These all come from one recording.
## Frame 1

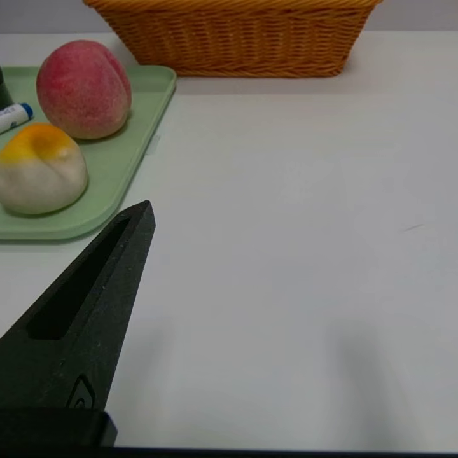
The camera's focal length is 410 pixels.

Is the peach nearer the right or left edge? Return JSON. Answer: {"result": "left"}
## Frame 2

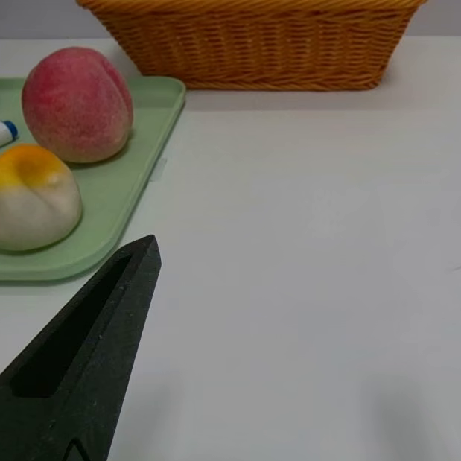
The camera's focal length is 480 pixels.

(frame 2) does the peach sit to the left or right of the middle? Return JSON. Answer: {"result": "left"}
